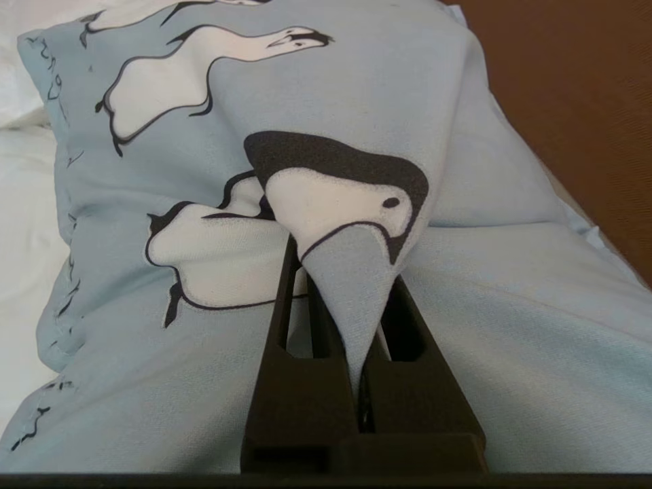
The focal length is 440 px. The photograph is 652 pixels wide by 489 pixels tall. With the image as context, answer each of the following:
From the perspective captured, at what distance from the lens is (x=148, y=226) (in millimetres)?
160

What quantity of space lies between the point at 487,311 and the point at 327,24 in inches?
6.00

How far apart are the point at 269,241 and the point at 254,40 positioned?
114 millimetres

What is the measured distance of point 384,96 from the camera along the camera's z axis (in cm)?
16.2

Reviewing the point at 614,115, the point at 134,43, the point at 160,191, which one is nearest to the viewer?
the point at 160,191

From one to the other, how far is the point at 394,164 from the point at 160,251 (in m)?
0.08

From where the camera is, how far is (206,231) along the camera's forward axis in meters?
0.14

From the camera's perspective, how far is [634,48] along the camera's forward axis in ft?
1.59

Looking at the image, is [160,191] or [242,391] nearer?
[242,391]

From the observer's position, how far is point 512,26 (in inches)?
25.63

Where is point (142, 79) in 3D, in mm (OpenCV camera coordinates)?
(-92, -83, 214)

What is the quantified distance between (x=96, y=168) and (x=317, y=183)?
136mm

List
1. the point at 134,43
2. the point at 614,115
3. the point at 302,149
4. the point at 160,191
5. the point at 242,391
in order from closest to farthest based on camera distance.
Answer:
the point at 242,391 < the point at 302,149 < the point at 160,191 < the point at 134,43 < the point at 614,115

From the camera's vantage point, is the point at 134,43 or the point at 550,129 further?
the point at 550,129

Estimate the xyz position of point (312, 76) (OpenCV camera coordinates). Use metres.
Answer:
(-0.005, -0.066, 0.173)

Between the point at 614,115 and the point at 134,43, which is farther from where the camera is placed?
the point at 614,115

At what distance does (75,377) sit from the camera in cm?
14.2

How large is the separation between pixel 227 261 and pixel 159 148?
0.08m

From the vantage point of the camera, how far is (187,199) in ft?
0.54

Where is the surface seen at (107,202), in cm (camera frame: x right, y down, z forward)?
(-9.5, -1.8, 18.5)

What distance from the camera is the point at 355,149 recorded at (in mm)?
140

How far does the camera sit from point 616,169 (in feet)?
1.73

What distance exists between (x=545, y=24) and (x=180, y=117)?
1.934 feet
